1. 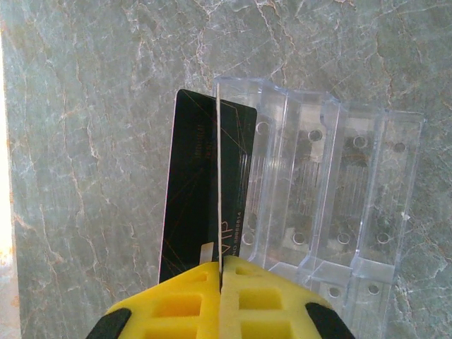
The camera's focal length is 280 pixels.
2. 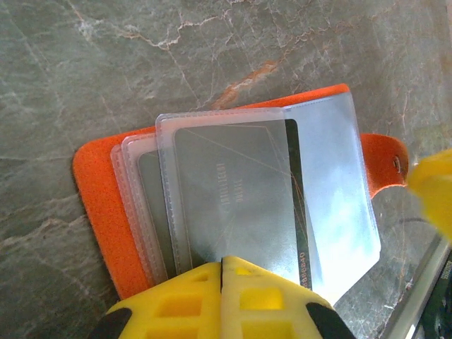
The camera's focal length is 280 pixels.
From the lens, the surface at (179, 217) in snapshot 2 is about 86 millimeters away.
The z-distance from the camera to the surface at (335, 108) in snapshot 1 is 195 millimeters.
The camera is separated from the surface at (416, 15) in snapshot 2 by 334 millimeters.
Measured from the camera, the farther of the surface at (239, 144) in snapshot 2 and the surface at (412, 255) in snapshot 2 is the surface at (412, 255) in snapshot 2.
